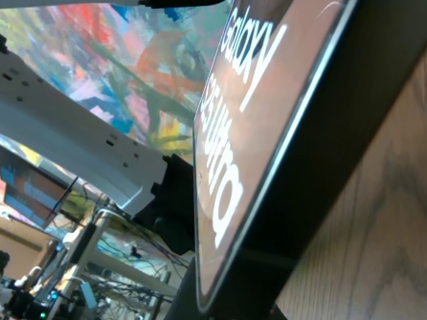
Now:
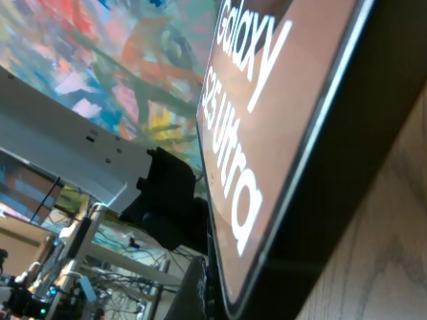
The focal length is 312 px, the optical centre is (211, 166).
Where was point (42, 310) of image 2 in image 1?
[42, 314]
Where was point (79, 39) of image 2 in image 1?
[97, 49]
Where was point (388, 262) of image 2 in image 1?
[395, 273]
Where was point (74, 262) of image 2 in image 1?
[76, 267]
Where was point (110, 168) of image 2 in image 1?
[127, 171]
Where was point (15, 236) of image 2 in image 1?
[18, 239]
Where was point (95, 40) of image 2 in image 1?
[112, 50]
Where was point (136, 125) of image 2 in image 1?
[146, 134]
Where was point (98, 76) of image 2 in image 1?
[112, 84]
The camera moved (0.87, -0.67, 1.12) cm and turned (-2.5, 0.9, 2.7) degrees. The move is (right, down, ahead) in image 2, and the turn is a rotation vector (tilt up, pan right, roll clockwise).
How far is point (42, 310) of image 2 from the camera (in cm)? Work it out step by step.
Match in image 1: (42, 314)
Lens distortion: small
Corrected for the turn = (42, 314) rotated by (2.5, -0.9, -2.7) degrees = (46, 307)
Disparity in x = 46 - 42 = 4 px, too small to triangulate
Depth ~ 121.4 cm
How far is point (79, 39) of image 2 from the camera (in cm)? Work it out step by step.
Match in image 1: (97, 49)
Lens distortion: small
Corrected for the turn = (97, 49) rotated by (2.5, -0.9, -2.7) degrees = (84, 38)
Disparity in x = 84 - 79 = 5 px, too small to triangulate
Depth ~ 97.9 cm
